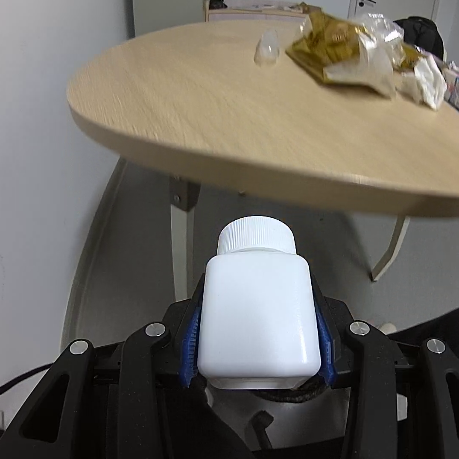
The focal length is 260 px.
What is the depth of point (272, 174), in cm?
13.3
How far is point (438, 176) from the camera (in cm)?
13.3
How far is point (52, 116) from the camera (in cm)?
59.9
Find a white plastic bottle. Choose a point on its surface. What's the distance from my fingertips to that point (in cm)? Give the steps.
Where the fingertips would meet: at (256, 285), depth: about 13.1 cm
White plastic bottle: at (257, 328), depth: about 7.4 cm
Forward = object depth - fingertip depth = 7.4 - 13.1 = -5.7 cm
Right of the fingertips: about 0.0 cm
Down from the fingertips: about -0.2 cm
Distance = sqrt(forward^2 + right^2 + down^2) = sqrt((-5.7)^2 + 0.0^2 + (-0.2)^2) = 5.7 cm
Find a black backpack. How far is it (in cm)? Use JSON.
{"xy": [423, 34], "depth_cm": 75.0}
